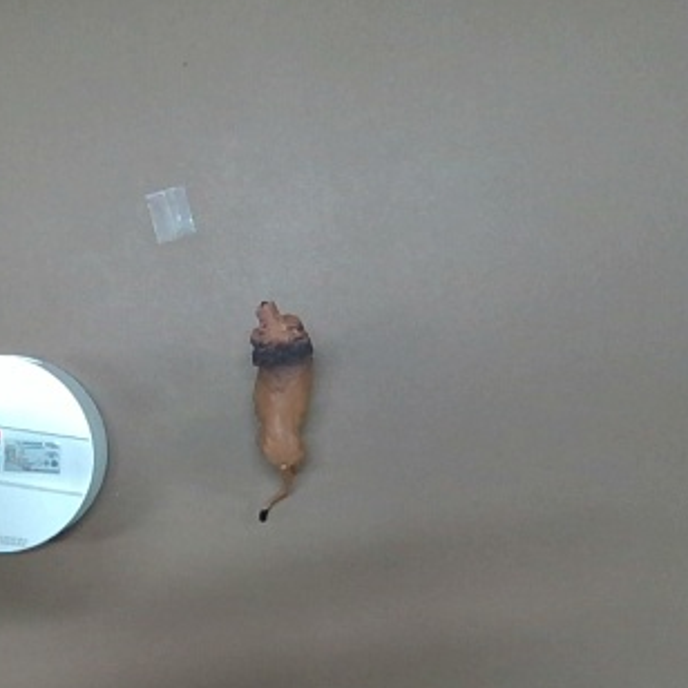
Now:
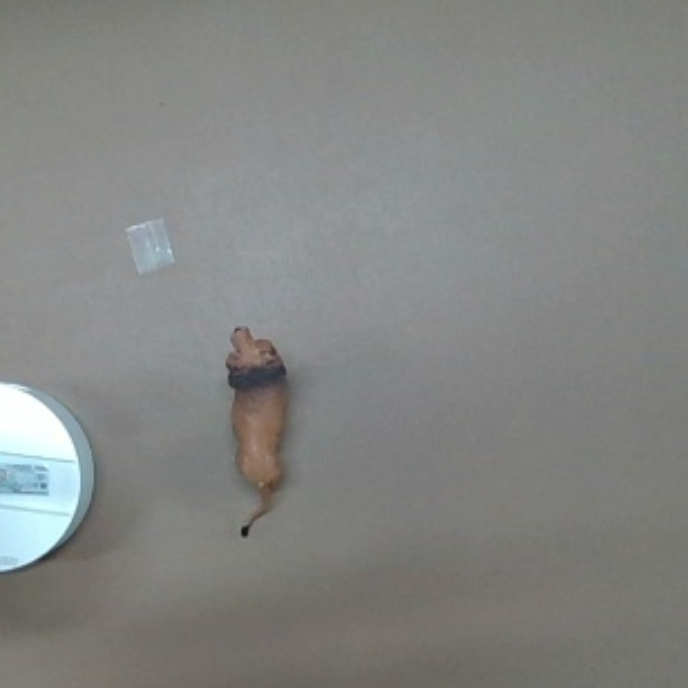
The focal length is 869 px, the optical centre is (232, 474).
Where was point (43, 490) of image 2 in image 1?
[54, 468]
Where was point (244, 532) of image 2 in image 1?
[263, 516]
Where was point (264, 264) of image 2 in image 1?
[290, 236]
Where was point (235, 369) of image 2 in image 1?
[260, 345]
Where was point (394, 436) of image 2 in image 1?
[422, 419]
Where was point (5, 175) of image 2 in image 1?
[20, 136]
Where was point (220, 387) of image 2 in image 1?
[241, 364]
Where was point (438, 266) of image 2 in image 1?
[473, 242]
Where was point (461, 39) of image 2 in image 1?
[504, 1]
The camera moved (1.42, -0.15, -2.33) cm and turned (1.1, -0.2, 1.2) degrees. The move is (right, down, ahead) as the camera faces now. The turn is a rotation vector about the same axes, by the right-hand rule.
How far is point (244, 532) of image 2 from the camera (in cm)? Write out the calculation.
In image 1: (263, 516)
Lens distortion: small
Without the rotation = (263, 516) rotated by (-1.1, 0.2, -1.2) degrees = (267, 532)
Shift in x = 267 - 244 = 23 px
Pixels from centre = 267 - 232 = 35 px
Depth = (focal length * move right - pixels from centre * move ahead) / shift = (869 * 1.42 - 35 * (-2.33)) / 23 = (1233.98 - (-81.55)) / 23 = 1315.53 / 23 = 57.2 cm
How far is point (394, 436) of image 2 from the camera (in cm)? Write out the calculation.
In image 1: (422, 419)
Lens distortion: small
Without the rotation = (422, 419) rotated by (-1.1, 0.2, -1.2) degrees = (424, 432)
Shift in x = 424 - 394 = 30 px
Pixels from centre = 424 - 232 = 192 px
Depth = (focal length * move right - pixels from centre * move ahead) / shift = (869 * 1.42 - 192 * (-2.33)) / 30 = (1233.98 - (-447.36)) / 30 = 1681.34 / 30 = 56.0 cm
